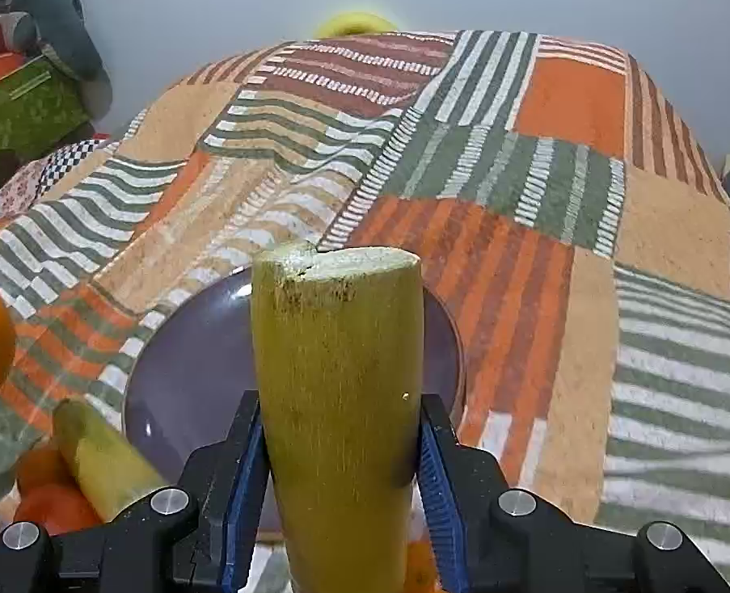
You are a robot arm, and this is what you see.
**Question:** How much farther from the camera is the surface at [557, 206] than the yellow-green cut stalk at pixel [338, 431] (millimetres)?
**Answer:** 285 millimeters.

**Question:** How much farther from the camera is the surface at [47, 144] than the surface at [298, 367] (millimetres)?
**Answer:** 1220 millimeters.

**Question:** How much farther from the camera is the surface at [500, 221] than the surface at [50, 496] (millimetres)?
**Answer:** 189 millimeters.

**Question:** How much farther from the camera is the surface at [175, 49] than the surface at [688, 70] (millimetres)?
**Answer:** 279 millimeters.

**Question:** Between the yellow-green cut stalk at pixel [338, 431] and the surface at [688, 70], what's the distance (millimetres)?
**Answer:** 1432 millimeters.

